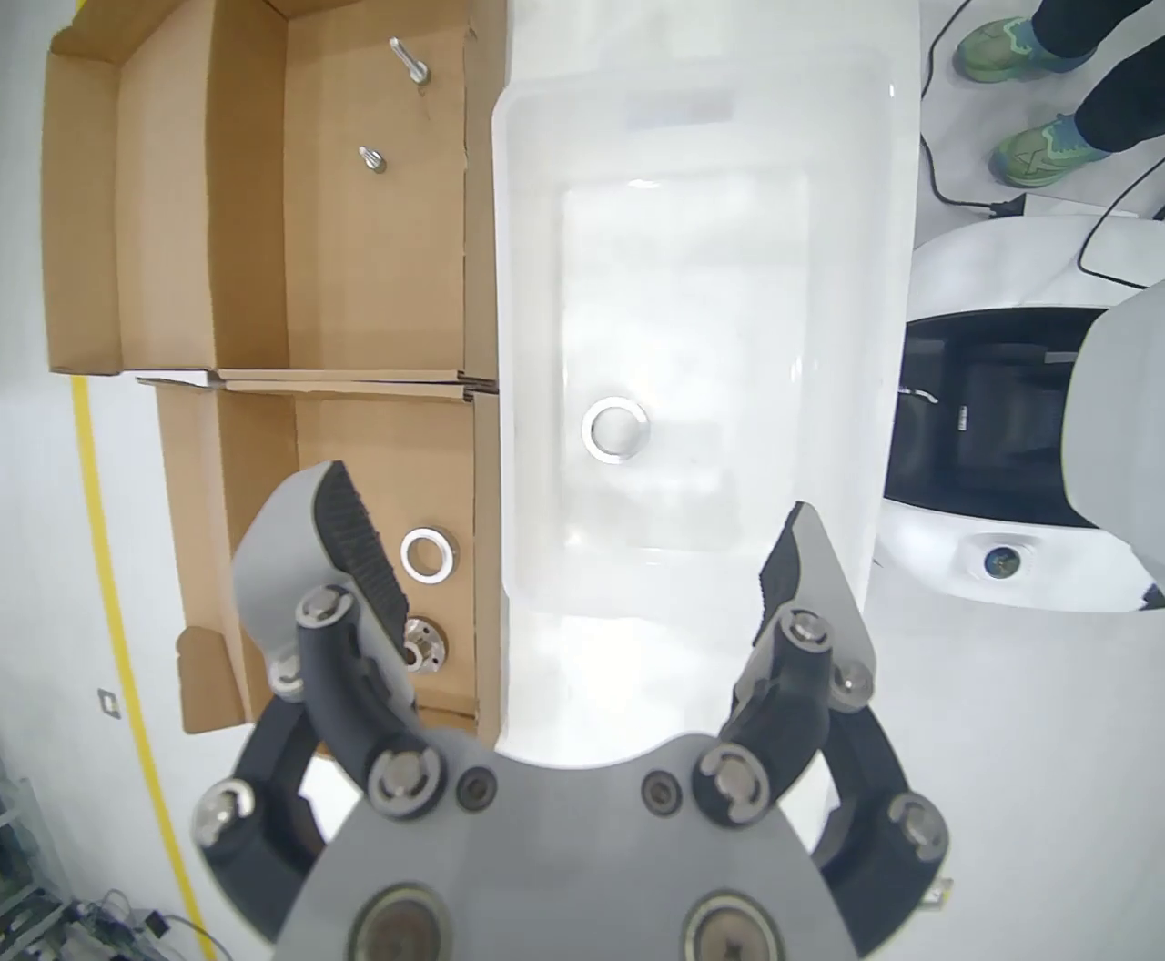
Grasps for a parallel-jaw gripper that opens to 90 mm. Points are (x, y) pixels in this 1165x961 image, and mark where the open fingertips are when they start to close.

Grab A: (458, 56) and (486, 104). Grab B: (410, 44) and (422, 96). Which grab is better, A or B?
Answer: B

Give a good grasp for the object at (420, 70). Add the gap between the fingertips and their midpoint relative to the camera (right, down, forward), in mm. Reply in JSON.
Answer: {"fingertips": [[400, 77], [435, 62]], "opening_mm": 30, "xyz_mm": [-114, -314, 309]}

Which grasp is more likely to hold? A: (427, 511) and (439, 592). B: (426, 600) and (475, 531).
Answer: A

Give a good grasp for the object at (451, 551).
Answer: [[410, 518], [455, 589]]

